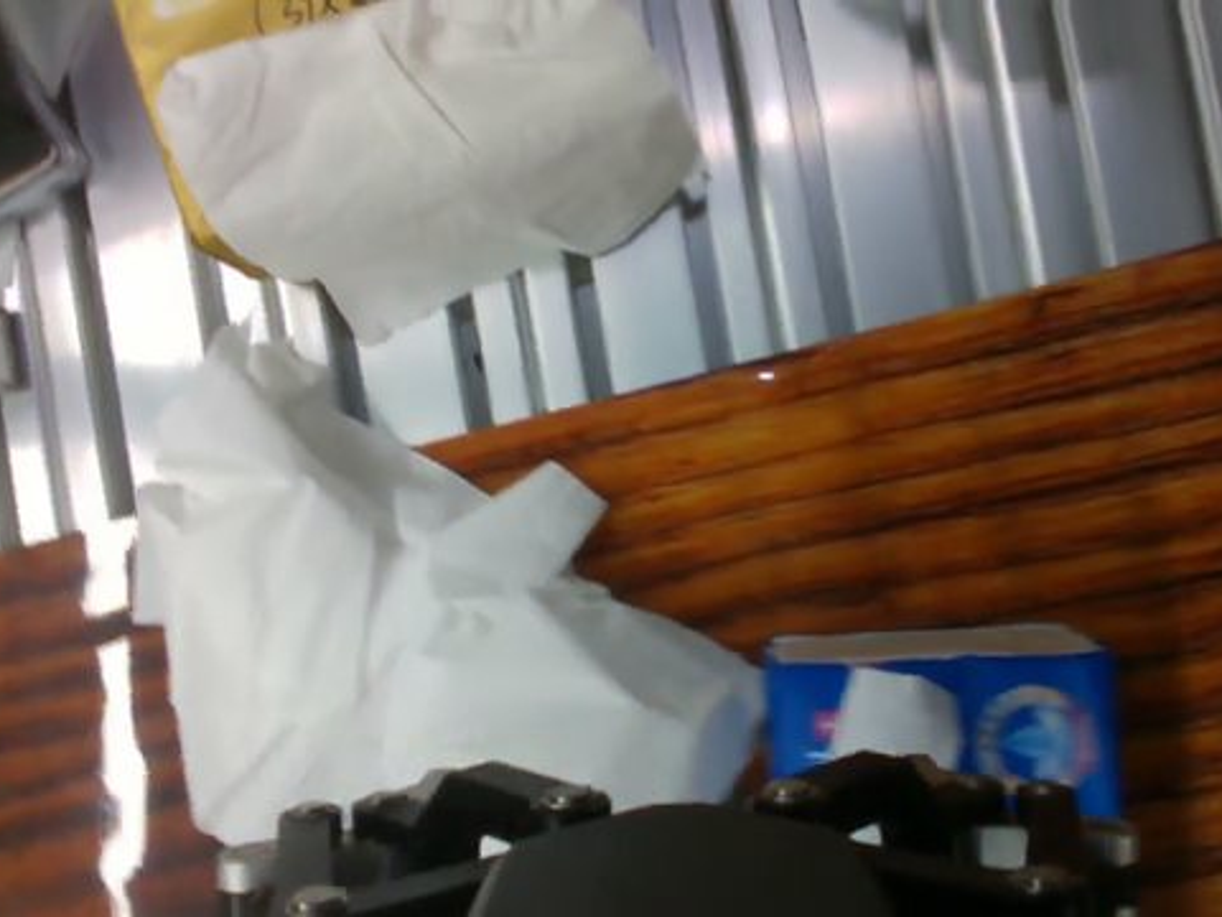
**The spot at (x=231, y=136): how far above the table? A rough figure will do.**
The spot at (x=231, y=136) is 0.06m above the table.

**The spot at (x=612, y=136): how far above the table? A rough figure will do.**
Measured up from the table, the spot at (x=612, y=136) is at 0.05m.

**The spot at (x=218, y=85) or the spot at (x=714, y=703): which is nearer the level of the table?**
Of the spot at (x=218, y=85) and the spot at (x=714, y=703), the spot at (x=714, y=703) is lower.

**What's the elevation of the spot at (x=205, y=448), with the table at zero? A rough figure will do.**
Relative to the table, the height of the spot at (x=205, y=448) is 0.03m.

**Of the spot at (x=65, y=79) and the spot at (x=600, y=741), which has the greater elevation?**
Of the spot at (x=65, y=79) and the spot at (x=600, y=741), the spot at (x=600, y=741) is higher.

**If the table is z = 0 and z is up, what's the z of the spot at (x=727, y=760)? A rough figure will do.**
Relative to the table, the height of the spot at (x=727, y=760) is 0.02m.

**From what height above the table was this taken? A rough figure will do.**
The lens's height over the table is 0.36m.

